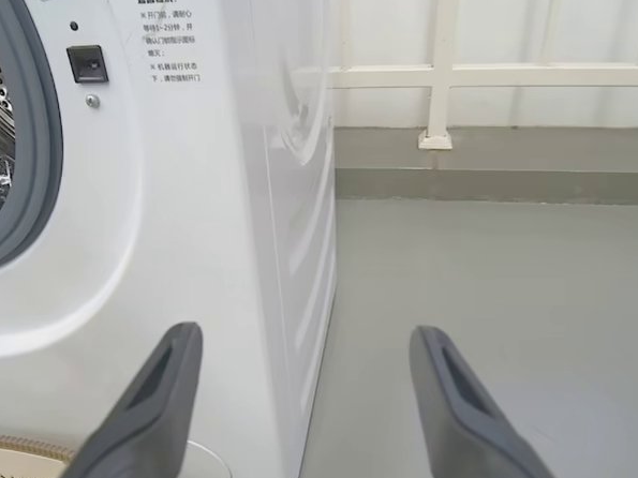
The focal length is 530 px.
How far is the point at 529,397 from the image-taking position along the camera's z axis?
0.627m

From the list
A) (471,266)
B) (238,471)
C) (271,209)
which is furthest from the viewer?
(471,266)

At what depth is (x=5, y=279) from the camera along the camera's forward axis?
1.343ft

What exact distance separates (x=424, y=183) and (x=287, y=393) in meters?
0.651

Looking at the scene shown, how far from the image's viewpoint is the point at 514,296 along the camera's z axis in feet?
2.558

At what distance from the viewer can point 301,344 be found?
0.530 metres

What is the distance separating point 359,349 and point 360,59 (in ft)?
1.925

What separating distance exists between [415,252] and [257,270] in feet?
1.892

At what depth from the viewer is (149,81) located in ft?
0.936

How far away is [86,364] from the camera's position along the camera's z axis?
421mm

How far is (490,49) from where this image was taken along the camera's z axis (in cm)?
100.0

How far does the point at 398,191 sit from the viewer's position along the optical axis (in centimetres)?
103.7

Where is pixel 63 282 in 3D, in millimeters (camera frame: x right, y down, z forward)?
(-199, 34, 399)

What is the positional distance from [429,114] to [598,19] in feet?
1.077

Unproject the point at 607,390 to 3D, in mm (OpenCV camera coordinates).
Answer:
(340, 179, 626)

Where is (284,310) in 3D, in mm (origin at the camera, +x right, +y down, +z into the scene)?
(-28, 59, 436)

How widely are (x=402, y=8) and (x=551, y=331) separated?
618mm

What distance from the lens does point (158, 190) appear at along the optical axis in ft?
1.059

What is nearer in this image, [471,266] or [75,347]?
[75,347]

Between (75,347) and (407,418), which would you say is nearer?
(75,347)

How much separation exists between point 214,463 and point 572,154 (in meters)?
0.882

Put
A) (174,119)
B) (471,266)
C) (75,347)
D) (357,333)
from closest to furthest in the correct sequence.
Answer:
1. (174,119)
2. (75,347)
3. (357,333)
4. (471,266)

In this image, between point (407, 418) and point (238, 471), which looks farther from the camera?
point (407, 418)
